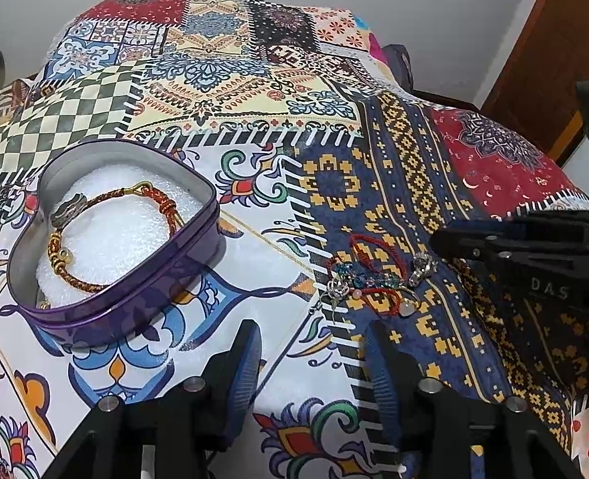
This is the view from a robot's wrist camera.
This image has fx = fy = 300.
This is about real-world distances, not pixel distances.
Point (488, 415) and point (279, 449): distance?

Approximately 74 millimetres.

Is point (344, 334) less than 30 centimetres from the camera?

Yes.

